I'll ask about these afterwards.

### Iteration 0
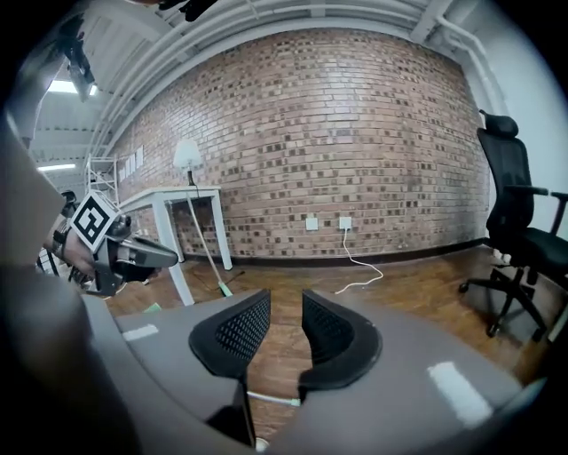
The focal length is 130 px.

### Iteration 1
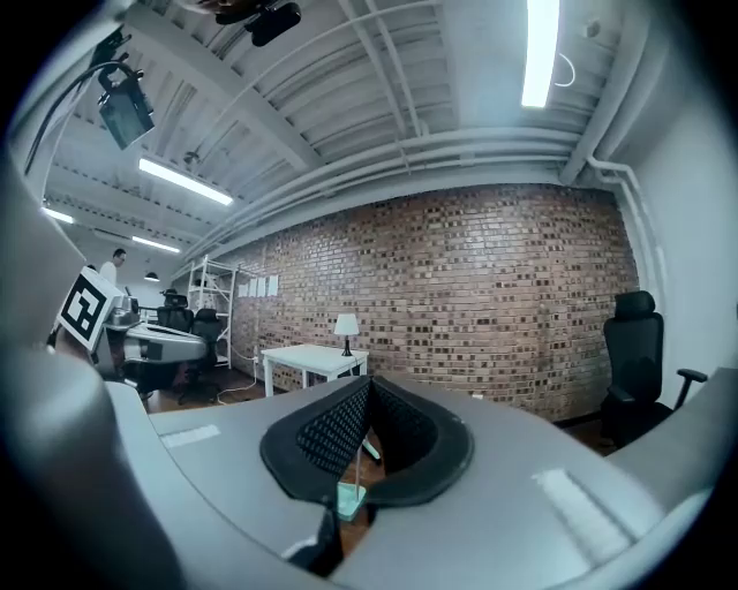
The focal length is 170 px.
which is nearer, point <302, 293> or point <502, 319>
point <502, 319>
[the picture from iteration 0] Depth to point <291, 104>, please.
approx. 826 millimetres
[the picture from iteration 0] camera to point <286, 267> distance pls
approx. 1129 millimetres
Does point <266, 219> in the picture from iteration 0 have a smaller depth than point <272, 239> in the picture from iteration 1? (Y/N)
Y
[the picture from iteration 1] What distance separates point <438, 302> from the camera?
approx. 1466 millimetres
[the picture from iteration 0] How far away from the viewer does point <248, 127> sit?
approx. 922 millimetres
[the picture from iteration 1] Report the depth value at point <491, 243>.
approx. 1354 millimetres
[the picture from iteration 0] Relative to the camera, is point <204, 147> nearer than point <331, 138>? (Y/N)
N
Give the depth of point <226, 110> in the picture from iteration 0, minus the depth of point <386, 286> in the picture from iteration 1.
-755 millimetres
